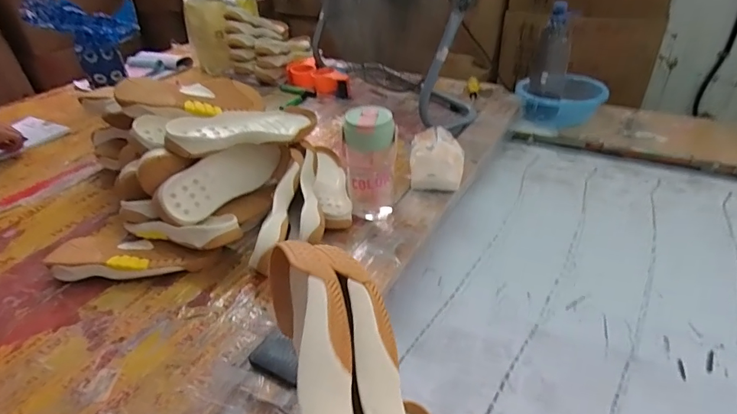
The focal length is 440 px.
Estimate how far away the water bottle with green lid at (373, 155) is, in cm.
77.6
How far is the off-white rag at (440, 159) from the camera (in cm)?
86.6
